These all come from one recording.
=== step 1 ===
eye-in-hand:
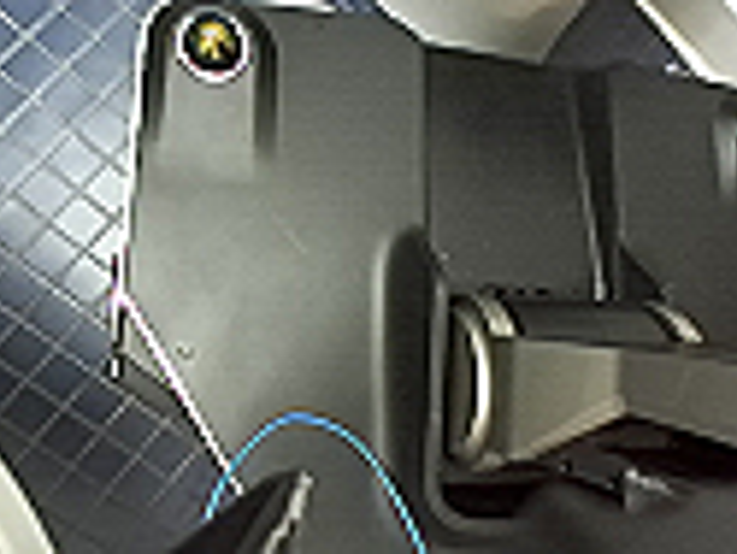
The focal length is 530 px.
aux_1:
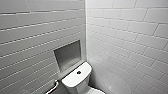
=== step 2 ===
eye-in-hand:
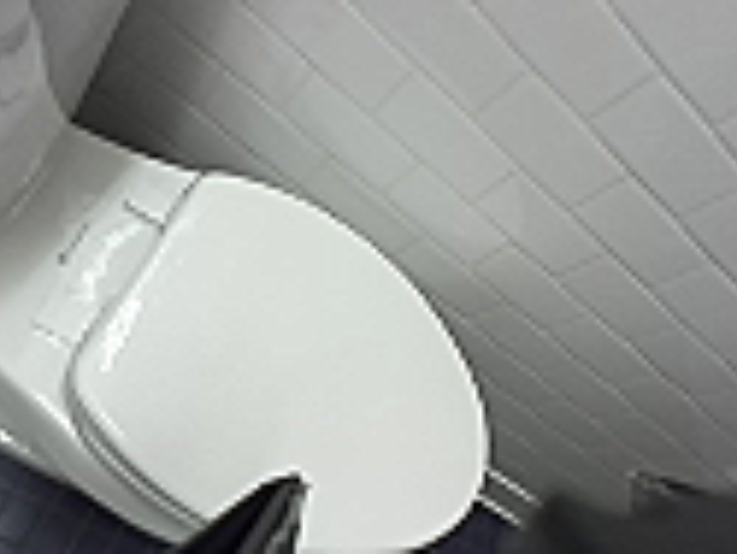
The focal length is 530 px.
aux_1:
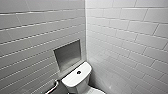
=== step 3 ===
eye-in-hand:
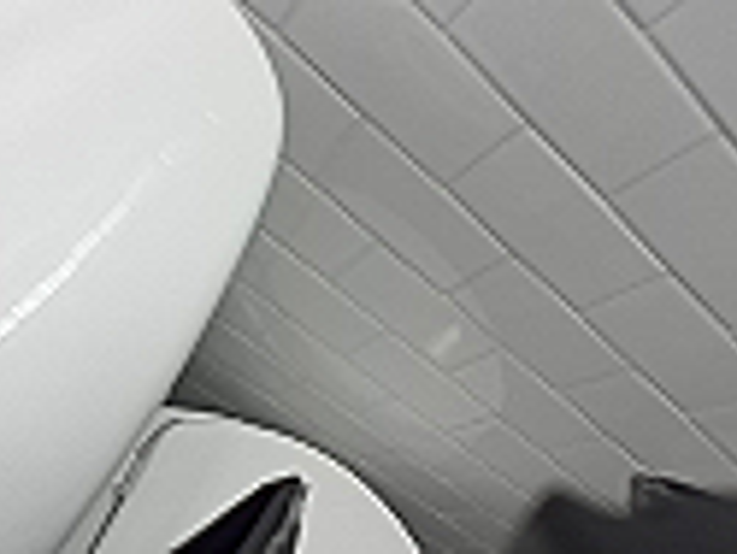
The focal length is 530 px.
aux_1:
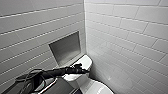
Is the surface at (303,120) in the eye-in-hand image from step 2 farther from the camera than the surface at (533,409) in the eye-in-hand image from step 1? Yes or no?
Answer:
Yes.
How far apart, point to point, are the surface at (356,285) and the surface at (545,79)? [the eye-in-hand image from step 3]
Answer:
24.7 cm.
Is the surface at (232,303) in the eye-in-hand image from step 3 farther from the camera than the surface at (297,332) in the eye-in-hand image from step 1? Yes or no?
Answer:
Yes.
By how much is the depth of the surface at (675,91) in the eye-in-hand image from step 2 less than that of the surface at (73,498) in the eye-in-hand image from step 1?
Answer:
8.7 cm.
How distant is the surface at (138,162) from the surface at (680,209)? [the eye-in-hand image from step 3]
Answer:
33.2 cm.
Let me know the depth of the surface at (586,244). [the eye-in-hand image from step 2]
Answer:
64.1 cm.
